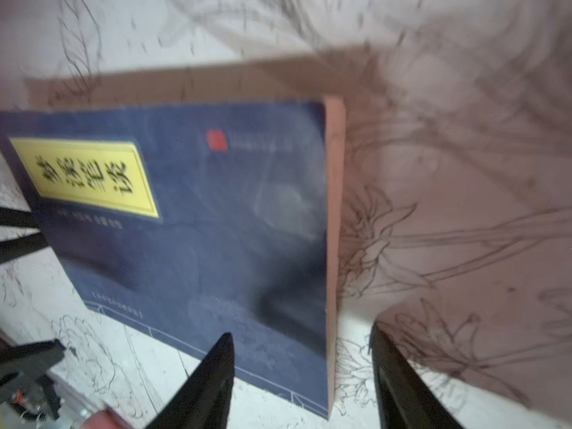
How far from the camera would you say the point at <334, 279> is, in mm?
90 mm
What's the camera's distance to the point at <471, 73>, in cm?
5.9 cm
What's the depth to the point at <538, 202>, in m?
0.061 m
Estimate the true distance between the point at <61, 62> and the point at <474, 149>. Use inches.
7.3 in
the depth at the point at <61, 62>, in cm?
12.8 cm
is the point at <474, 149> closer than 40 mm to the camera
no
